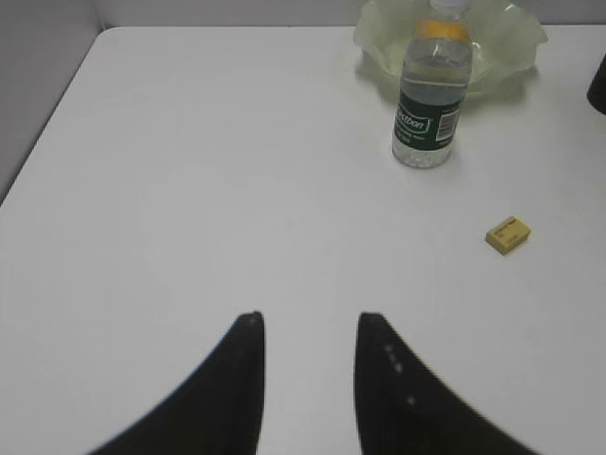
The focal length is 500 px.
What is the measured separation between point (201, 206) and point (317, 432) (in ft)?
0.751

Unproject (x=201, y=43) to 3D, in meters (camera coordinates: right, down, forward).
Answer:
(-0.134, -0.242, 0.658)

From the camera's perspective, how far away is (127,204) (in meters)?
0.472

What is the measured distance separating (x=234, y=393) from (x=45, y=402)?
1.079ft

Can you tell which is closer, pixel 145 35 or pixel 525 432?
pixel 525 432

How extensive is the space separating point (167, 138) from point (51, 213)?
13.7 cm

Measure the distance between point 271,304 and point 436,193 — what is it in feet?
0.638

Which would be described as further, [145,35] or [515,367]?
[145,35]

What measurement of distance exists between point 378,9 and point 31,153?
1.403 ft

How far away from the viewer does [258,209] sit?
1.529ft

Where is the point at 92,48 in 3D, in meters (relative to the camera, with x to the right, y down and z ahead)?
(-0.273, -0.232, 0.651)

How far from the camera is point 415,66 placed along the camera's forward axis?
0.432 m

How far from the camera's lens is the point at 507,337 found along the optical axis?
15.00 inches

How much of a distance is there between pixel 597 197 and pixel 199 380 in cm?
48.5

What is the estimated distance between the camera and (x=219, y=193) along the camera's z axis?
18.94 inches

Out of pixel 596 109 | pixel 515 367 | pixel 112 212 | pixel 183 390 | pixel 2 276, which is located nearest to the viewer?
pixel 183 390

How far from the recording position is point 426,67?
0.426m

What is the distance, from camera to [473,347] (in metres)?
0.376

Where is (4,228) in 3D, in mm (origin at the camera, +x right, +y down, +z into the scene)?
(-268, 0, 454)

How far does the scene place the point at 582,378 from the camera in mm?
360

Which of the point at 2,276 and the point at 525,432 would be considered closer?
the point at 525,432

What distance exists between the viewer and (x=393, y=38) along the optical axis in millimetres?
632

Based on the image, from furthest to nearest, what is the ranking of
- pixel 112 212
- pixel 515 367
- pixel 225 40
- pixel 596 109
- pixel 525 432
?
pixel 225 40 > pixel 596 109 > pixel 112 212 > pixel 515 367 > pixel 525 432
